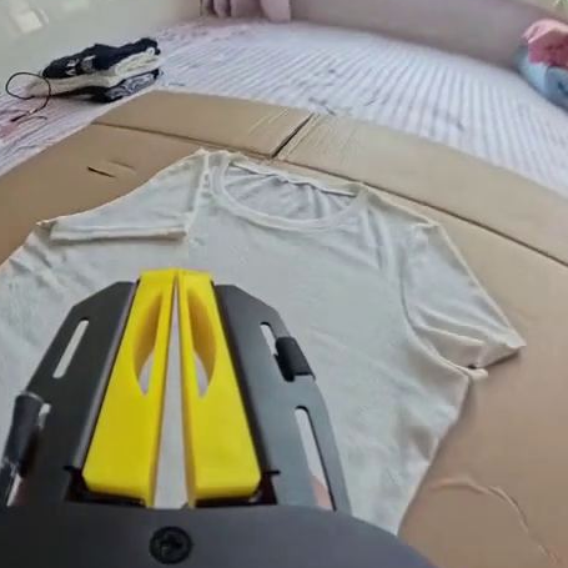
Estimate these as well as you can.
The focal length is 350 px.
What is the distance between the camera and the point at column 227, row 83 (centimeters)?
110.0 cm
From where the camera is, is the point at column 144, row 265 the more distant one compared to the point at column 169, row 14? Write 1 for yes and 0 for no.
0
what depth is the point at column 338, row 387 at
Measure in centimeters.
37.9 cm
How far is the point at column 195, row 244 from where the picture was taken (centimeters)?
49.9 cm
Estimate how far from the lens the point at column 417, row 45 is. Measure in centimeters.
180.8 cm
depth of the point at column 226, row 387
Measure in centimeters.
7.8 cm
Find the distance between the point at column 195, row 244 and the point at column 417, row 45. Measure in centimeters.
211.2 cm
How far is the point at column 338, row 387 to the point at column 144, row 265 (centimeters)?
30.1 cm
